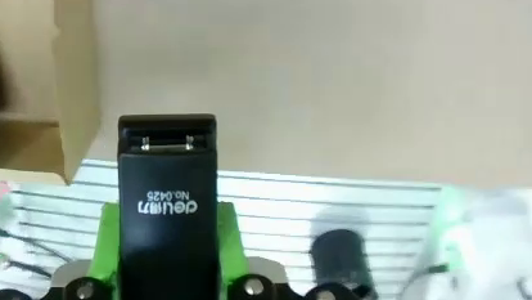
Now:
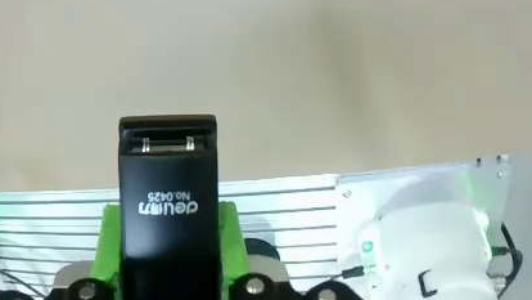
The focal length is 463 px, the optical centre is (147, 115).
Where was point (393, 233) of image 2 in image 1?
[486, 236]
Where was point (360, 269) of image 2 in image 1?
[444, 267]
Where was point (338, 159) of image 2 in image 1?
[522, 170]
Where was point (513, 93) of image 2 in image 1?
out of view
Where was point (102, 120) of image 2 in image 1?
[337, 96]
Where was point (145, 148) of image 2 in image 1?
moved
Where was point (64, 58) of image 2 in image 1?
[324, 15]
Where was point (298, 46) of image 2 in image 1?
out of view
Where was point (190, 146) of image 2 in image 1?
moved
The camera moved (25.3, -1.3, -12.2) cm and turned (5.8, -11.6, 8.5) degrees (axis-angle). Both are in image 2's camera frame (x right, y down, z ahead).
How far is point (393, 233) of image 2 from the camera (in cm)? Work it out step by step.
Same point in image 1: (486, 236)
Lens distortion: too large to triangulate
Depth by eye ≈ 47.5 cm
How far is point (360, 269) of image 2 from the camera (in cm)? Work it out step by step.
Same point in image 1: (444, 267)
Lens distortion: too large to triangulate
Depth by eye ≈ 53.2 cm
